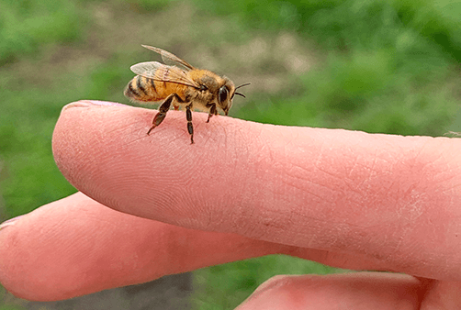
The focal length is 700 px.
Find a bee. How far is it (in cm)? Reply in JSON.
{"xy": [180, 88], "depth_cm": 8.4}
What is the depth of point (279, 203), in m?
0.068
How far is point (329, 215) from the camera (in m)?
0.068
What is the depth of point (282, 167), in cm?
6.9
